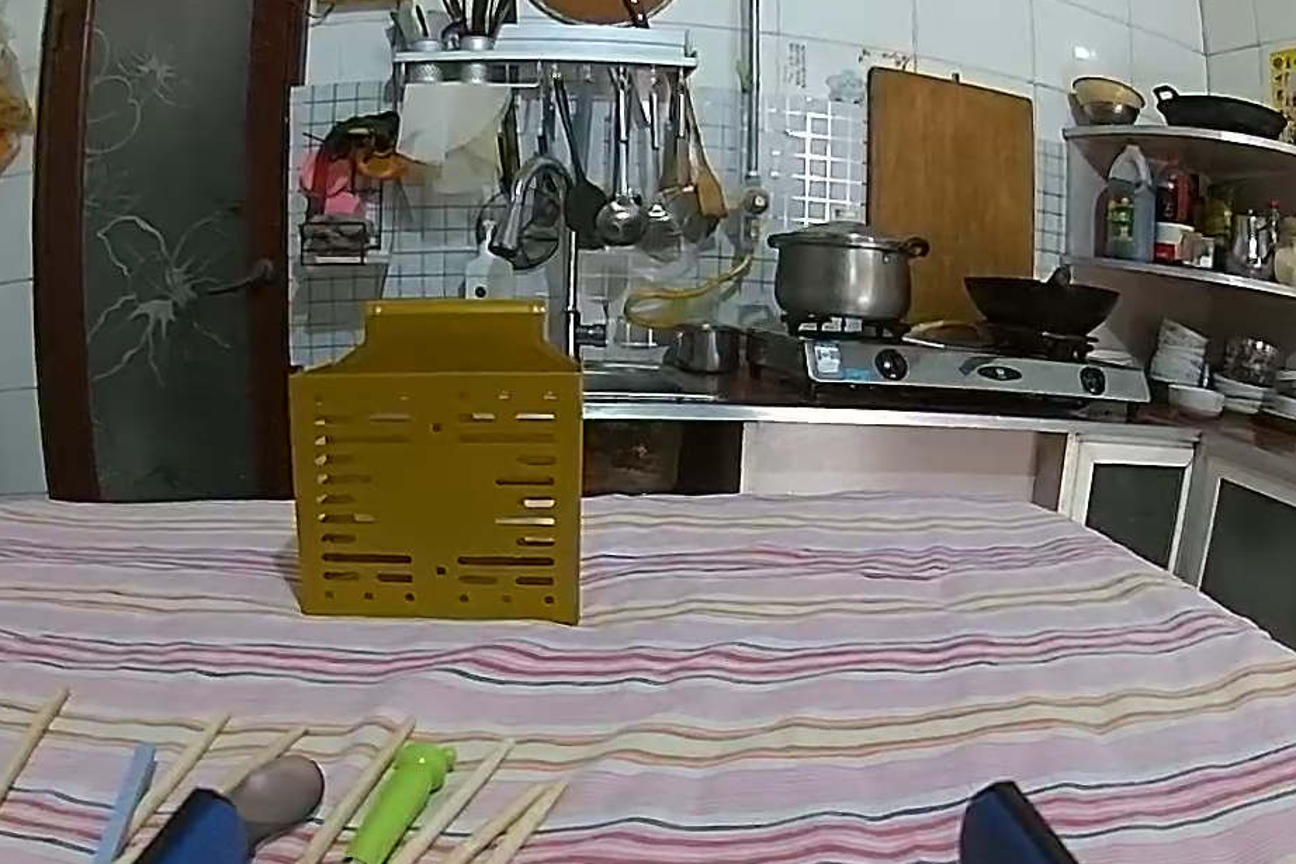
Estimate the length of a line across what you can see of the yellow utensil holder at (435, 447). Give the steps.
True span ≈ 15.1 cm
Opposite edges: (293, 458), (581, 462)
Span in pixels = √((581 - 293)² + (462 - 458)²) = 288 px
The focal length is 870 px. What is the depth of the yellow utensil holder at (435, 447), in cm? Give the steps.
Depth = focal length · true span / span in pixels = 870 · 15.1 / 288 = 45.6 cm
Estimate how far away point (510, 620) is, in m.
0.459
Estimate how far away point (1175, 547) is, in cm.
140.2
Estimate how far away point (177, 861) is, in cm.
8.4
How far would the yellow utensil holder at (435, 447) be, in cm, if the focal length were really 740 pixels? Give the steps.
Depth = focal length · true span / span in pixels = 740 · 15.1 / 288 = 38.8 cm
